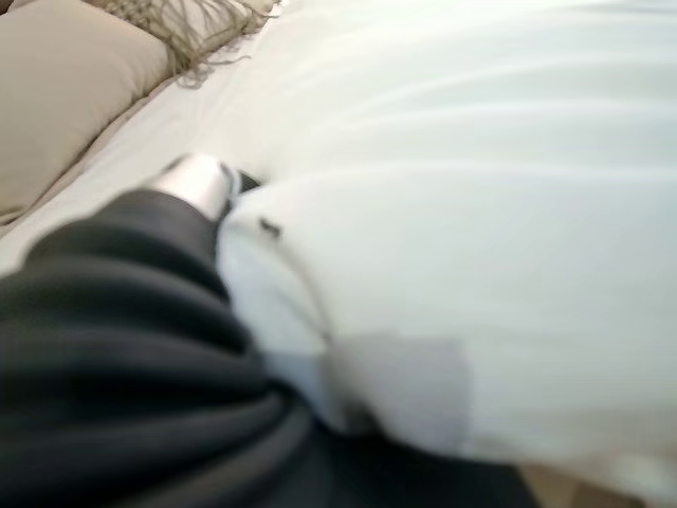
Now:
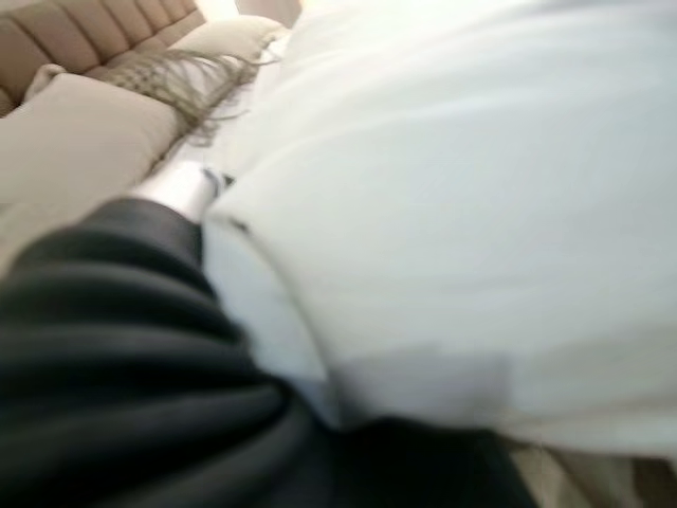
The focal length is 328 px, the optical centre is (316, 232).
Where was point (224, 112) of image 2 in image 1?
[222, 58]
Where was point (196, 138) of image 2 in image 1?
[185, 79]
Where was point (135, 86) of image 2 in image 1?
[128, 16]
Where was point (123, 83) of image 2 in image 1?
[115, 11]
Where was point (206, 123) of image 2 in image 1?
[200, 66]
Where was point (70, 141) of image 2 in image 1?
[45, 59]
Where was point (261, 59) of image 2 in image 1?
[271, 13]
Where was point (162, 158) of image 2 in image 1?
[145, 95]
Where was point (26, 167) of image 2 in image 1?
out of view
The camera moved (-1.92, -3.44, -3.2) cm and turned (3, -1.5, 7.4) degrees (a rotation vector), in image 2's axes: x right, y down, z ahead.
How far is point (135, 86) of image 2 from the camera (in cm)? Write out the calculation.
Match in image 1: (128, 16)
Lens distortion: too large to triangulate
Depth ≈ 92.1 cm
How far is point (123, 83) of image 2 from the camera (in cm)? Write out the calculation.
Match in image 1: (115, 11)
Lens distortion: too large to triangulate
Depth ≈ 93.3 cm
